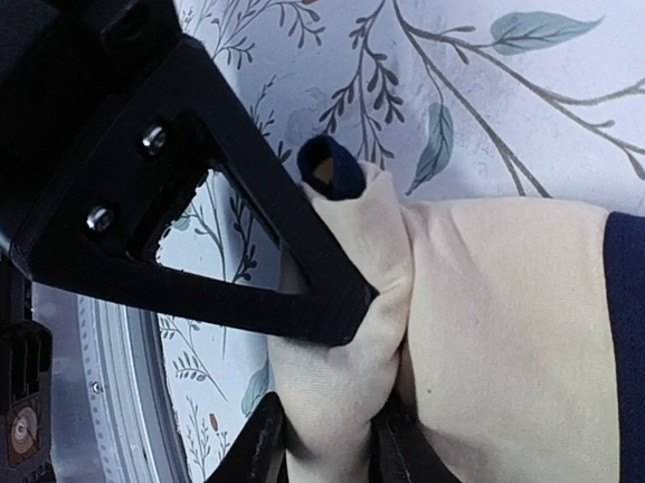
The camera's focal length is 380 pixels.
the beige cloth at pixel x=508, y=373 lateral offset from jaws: right 39 mm
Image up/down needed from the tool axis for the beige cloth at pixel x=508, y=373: up
